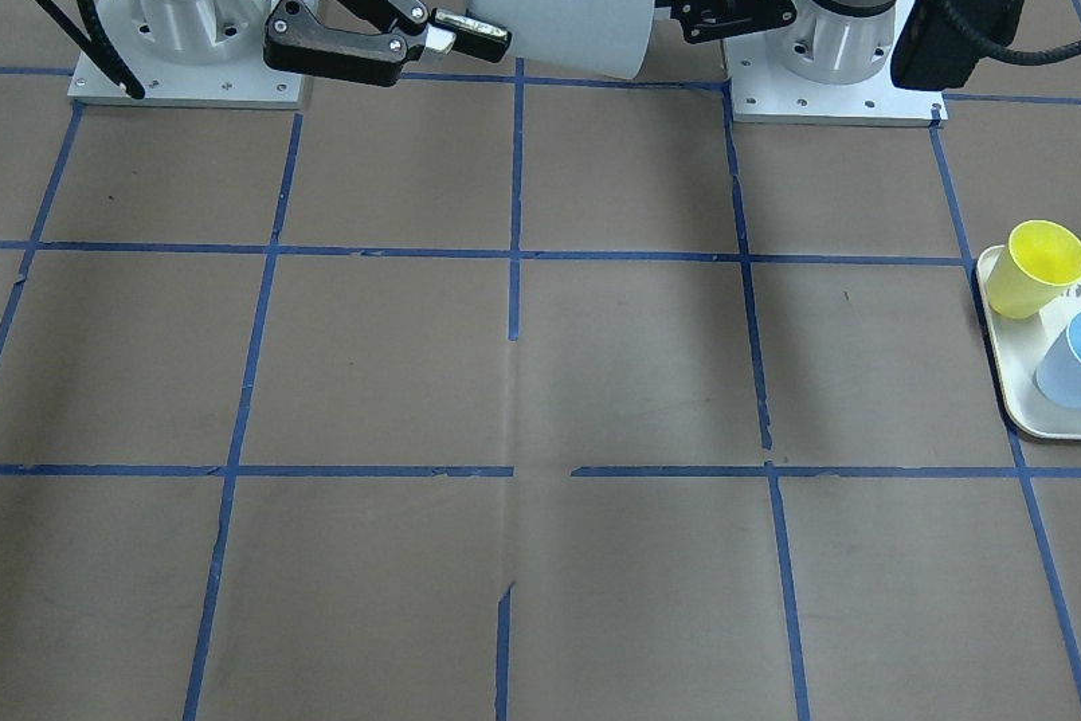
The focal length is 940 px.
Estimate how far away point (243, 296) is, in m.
0.932
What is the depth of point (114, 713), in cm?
73.7
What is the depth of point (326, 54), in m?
0.403
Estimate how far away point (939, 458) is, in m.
0.876
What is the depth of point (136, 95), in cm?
103.9
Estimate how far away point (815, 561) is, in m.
0.824
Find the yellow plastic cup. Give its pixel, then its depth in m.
(1038, 262), 0.945 m
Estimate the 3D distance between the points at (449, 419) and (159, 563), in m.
0.274
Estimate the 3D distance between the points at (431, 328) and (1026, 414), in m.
0.582
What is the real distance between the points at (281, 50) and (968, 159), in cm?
87.4
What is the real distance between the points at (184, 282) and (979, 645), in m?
0.814
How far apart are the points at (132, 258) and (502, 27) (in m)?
0.665
